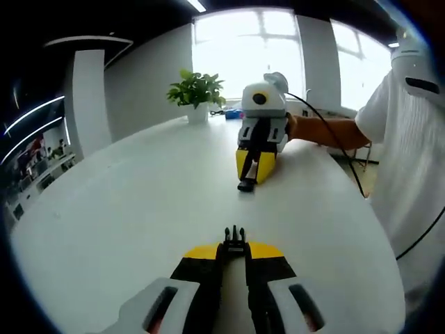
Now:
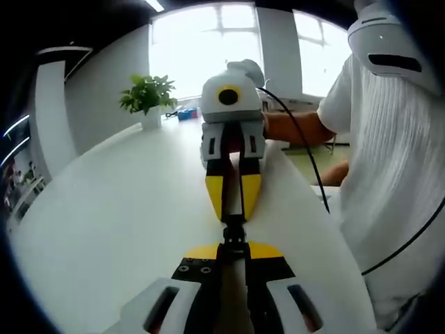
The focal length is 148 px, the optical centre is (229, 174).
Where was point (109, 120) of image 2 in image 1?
[149, 111]
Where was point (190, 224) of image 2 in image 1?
[264, 201]
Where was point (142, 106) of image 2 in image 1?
[193, 100]
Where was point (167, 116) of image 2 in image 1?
[212, 114]
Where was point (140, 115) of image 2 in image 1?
[189, 108]
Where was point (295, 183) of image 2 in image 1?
[343, 181]
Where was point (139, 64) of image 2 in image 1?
[182, 61]
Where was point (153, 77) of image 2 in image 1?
[202, 74]
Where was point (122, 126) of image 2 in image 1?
[161, 119]
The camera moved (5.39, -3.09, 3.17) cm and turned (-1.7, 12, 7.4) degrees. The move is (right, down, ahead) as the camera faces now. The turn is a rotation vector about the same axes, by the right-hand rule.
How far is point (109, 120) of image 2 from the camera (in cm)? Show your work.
Same point in image 1: (149, 111)
Lens distortion: too large to triangulate
Estimated depth: about 169.6 cm
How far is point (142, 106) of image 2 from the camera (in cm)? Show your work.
Same point in image 1: (193, 100)
Lens distortion: too large to triangulate
Estimated depth: about 60.7 cm
